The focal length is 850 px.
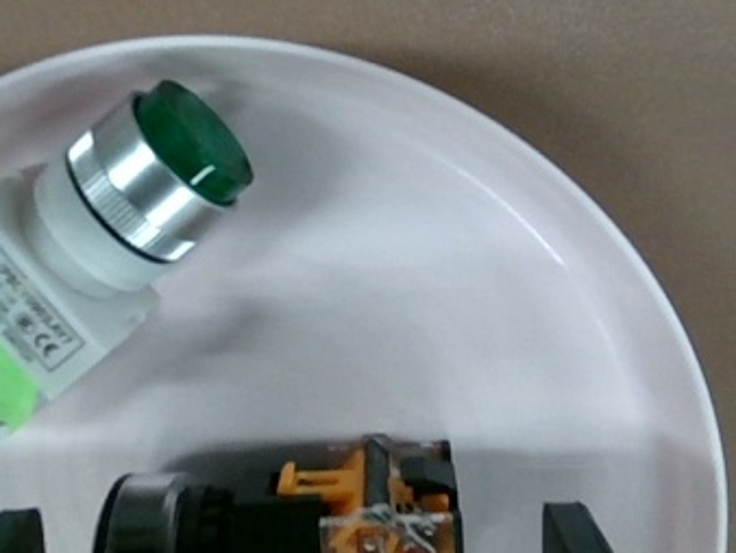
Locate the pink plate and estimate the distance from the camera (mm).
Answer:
(560,279), 155 mm

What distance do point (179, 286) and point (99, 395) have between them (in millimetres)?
30

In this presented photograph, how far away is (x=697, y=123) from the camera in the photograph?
153 mm

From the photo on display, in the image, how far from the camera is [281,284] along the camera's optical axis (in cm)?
16.4

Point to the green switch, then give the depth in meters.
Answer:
(62, 266), 0.139 meters

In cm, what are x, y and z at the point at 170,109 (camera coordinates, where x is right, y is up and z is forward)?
(-3.2, 2.7, 13.6)

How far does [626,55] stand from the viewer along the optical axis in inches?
5.91

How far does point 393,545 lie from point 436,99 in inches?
3.06

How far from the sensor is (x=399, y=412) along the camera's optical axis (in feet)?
0.561

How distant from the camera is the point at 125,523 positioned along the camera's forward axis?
15.6cm

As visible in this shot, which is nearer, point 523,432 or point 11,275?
point 11,275

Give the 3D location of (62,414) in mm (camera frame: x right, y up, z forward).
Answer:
(-64, -29, 177)

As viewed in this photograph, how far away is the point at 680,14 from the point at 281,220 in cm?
8.1

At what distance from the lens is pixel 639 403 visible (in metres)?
0.159

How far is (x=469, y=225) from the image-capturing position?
15.6 cm

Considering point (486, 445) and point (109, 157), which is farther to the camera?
point (486, 445)

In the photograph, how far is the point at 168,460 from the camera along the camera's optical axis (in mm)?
178
